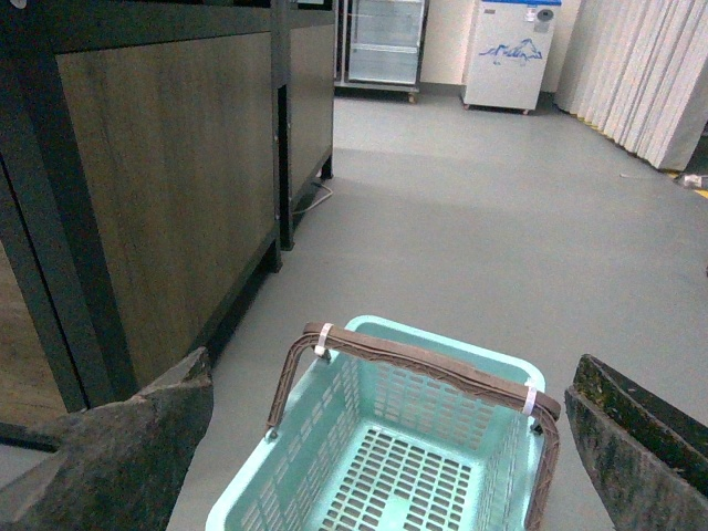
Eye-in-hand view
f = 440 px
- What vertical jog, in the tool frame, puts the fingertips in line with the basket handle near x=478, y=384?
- Down by 228 millimeters.
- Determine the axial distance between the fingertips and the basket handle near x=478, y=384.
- 227 millimeters.
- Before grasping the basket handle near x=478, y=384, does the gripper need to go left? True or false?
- False.
